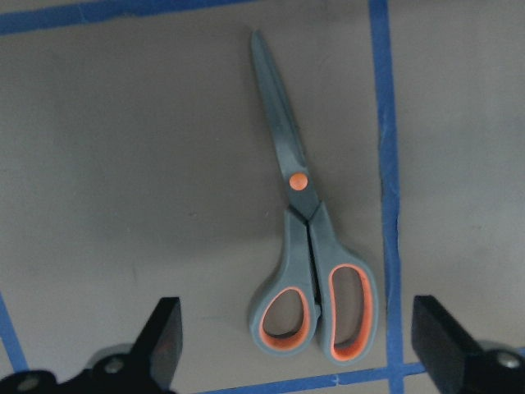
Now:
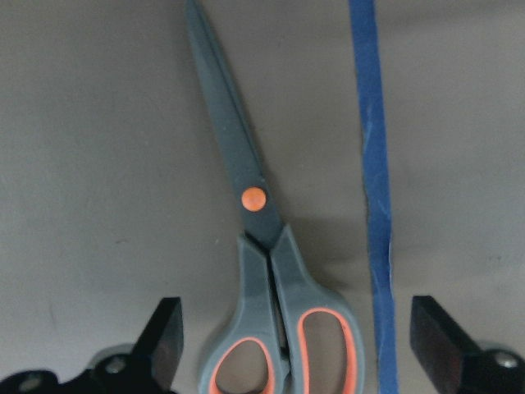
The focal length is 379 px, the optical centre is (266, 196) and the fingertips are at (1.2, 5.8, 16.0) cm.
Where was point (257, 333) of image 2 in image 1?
[297, 284]
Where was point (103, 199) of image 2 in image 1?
[181, 181]
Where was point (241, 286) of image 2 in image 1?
[286, 247]
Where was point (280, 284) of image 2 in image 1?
[316, 245]
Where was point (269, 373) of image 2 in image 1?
[305, 316]
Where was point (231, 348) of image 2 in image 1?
[277, 296]
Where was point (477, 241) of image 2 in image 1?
[466, 214]
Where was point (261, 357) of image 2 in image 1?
[298, 302]
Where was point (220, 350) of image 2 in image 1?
[268, 297]
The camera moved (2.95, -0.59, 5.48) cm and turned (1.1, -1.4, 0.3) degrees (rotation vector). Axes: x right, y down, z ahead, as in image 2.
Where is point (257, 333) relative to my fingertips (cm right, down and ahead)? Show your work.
Match in image 1: (297, 284)
Lens distortion: small
Without the rotation = (297, 284) rotated by (-1.1, 1.4, -0.3) degrees = (307, 292)
Disparity in x = 307 - 257 = 50 px
Pixels from centre = 307 - 266 = 41 px
Depth = (focal length * move right - pixels from centre * move ahead) / disparity = (379 * 2.95 - 41 * 5.48) / 50 = (1118.05 - 224.68) / 50 = 893.37 / 50 = 17.9 cm
Right of the camera = (x - centre x) * depth / focal length = (257 - 266) * 17.9 / 379 = -0.4 cm
Down from the camera = (y - centre y) * depth / focal length = (333 - 196) * 17.9 / 379 = 6.5 cm
Offset = (right, down, depth) - fingertips = (-0.4, 6.5, 17.9) - (1.2, 5.8, 16.0) = (-1.6, 0.7, 1.9) cm
Between the fingers? no
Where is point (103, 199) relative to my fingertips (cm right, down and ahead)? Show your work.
Match in image 1: (181, 181)
Lens distortion: small
Without the rotation = (181, 181) rotated by (-1.1, 1.4, -0.3) degrees = (191, 189)
Disparity in x = 191 - 103 = 88 px
Pixels from centre = 191 - 266 = -75 px
Depth = (focal length * move right - pixels from centre * move ahead) / disparity = (379 * 2.95 - (-75) * 5.48) / 88 = (1118.05 - (-411)) / 88 = 1529.05 / 88 = 17.4 cm
Right of the camera = (x - centre x) * depth / focal length = (103 - 266) * 17.4 / 379 = -7.5 cm
Down from the camera = (y - centre y) * depth / focal length = (199 - 196) * 17.4 / 379 = 0.1 cm
Offset = (right, down, depth) - fingertips = (-7.5, 0.1, 17.4) - (1.2, 5.8, 16.0) = (-8.7, -5.7, 1.4) cm
Between the fingers? no
